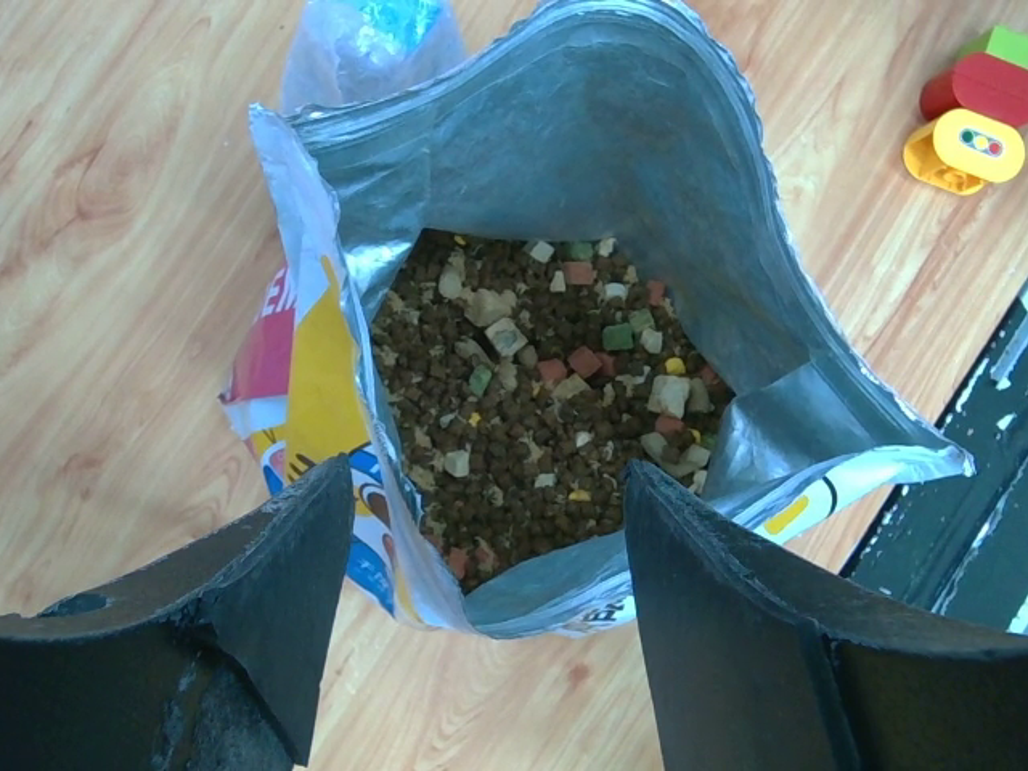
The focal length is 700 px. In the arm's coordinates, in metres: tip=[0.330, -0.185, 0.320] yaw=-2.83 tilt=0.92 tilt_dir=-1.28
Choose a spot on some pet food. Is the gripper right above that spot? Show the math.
Pet food: pixel (524, 418)
Spot straight below the gripper: (476, 437)
Error right in the image ~ 0.024 m
Error up in the image ~ 0.010 m
Image right, in the arm's axes = (cos(yaw), sin(yaw)) = (cos(-2.83), sin(-2.83)) = (-0.952, -0.307)
Image up, in the arm's axes = (-sin(yaw), cos(yaw)) = (0.307, -0.952)
Move = error right * image right + error up * image up = 0.024 * (-0.952, -0.307) + 0.010 * (0.307, -0.952) = (-0.020, -0.017) m
Goal = tip + move = (0.330, -0.185) + (-0.020, -0.017) = (0.310, -0.202) m
Length of the move = sqrt((-0.020)**2 + (-0.017)**2) = 0.026 m
Lined up (within 0.02 m)? 0.026 >= 0.02, so no
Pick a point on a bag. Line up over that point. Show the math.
Bag: pixel (606, 161)
Spot straight below the gripper: (476, 437)
Error right in the image ~ 0.051 m
Error up in the image ~ 0.115 m
Image right, in the arm's axes = (cos(yaw), sin(yaw)) = (cos(-2.83), sin(-2.83)) = (-0.952, -0.307)
Image up, in the arm's axes = (-sin(yaw), cos(yaw)) = (0.307, -0.952)
Move = error right * image right + error up * image up = 0.051 * (-0.952, -0.307) + 0.115 * (0.307, -0.952) = (-0.013, -0.125) m
Goal = tip + move = (0.330, -0.185) + (-0.013, -0.125) = (0.317, -0.310) m
Length of the move = sqrt((-0.013)**2 + (-0.125)**2) = 0.126 m
Lined up already (within 0.02 m)? 0.126 >= 0.02, so no
